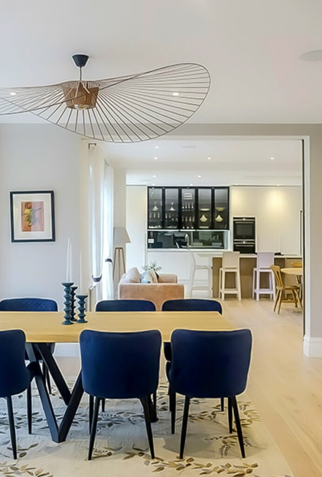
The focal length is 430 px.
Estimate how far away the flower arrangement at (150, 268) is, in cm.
726.2
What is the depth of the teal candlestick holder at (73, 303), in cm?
320.3
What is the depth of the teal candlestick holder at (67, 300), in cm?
318.0
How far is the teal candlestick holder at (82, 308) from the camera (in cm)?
325.2
